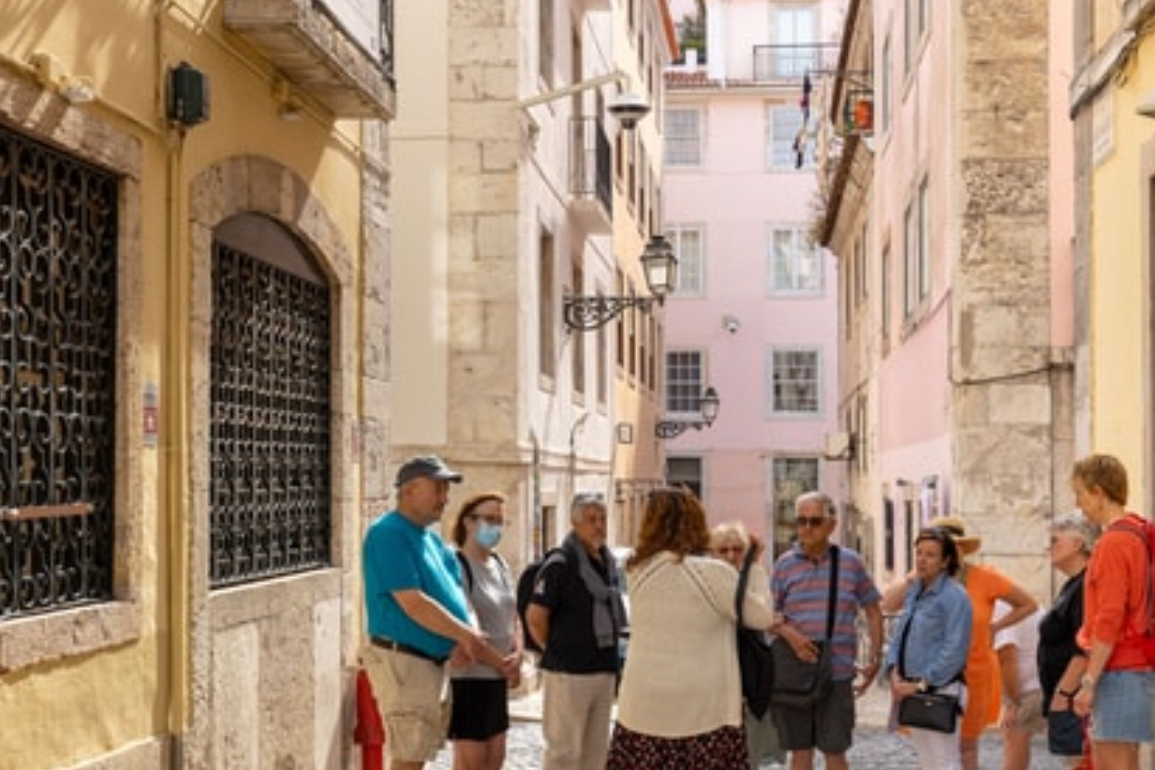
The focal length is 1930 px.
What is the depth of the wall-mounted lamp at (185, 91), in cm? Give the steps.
Endpoints: (185, 60), (185, 129)
True size ~ 29.1 cm
Size in the image = 129 - 60 = 69 px
Distance from the camera = focal length * true size / size in the image = 1930 * 29.1 / 69 = 814.0 cm
